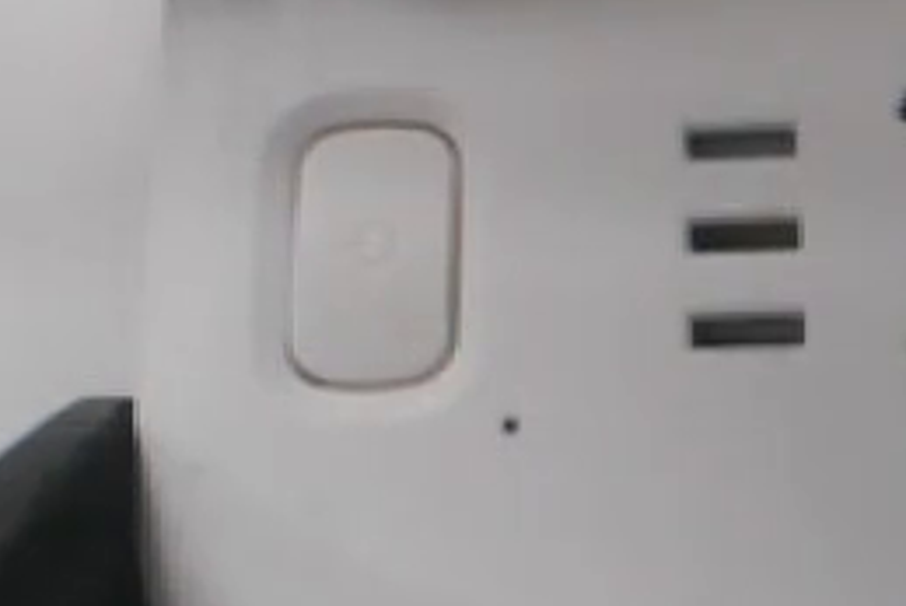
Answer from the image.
please estimate depth for the end switch
Around 11.1 cm
Measured side to side, is the end switch larger than 3 cm? Answer yes or no.
No
What is the maximum extent of the end switch?
Around 1.7 cm
